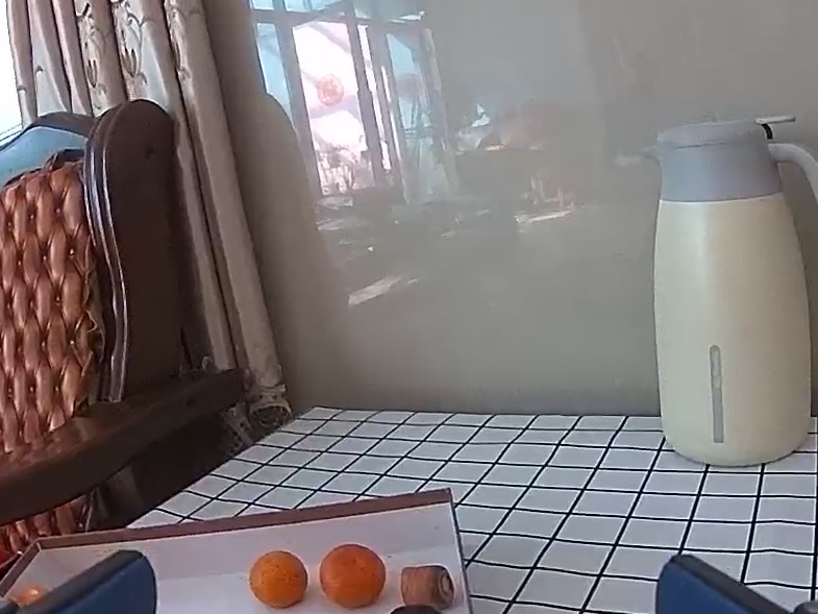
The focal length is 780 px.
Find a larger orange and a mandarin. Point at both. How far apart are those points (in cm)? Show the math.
Larger orange: at (349, 573), depth ≈ 49.2 cm
Mandarin: at (279, 573), depth ≈ 50.5 cm
Difference across the image ≈ 4.8 cm
Depth difference = 50.5 - 49.2 = 1.3 cm
Total distance = √(difference across the image² + depth difference²) = √(4.8² + 1.3²) = 5.0 cm
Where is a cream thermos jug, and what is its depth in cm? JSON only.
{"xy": [730, 305], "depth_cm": 56.2}
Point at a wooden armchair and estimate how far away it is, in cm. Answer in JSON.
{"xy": [13, 324], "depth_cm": 90.1}
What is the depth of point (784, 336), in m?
0.56
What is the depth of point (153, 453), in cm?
83.0
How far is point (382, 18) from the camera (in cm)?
77.4
